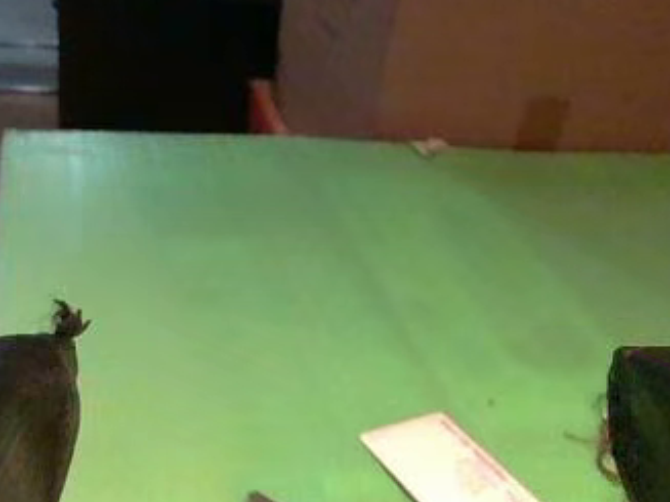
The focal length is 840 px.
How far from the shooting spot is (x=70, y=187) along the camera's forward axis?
21.88 inches

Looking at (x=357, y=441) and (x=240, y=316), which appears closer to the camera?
(x=357, y=441)

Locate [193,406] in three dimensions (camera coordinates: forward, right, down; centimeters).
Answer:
(38.4, -6.6, 7.3)

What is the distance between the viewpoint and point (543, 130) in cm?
77.7

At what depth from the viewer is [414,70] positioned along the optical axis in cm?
70.5

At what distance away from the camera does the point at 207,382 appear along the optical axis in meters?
0.40

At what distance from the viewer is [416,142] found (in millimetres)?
728

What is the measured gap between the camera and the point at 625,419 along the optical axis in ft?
0.33

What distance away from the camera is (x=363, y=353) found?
448 mm

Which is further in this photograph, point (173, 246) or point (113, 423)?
point (173, 246)

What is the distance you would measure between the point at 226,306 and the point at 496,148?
38.6cm

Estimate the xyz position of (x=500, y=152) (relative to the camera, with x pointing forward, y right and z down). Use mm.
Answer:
(754, 147, -86)

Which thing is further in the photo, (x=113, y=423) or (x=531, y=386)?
(x=531, y=386)

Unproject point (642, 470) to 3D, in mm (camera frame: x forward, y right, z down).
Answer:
(95, 35, 25)

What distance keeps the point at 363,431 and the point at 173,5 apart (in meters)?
0.73

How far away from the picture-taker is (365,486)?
35.7 centimetres

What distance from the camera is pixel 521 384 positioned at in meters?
0.45

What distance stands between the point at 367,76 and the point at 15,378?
672 millimetres

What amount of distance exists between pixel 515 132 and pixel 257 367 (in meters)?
0.44

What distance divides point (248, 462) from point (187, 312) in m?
0.12

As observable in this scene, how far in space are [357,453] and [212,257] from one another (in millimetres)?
181
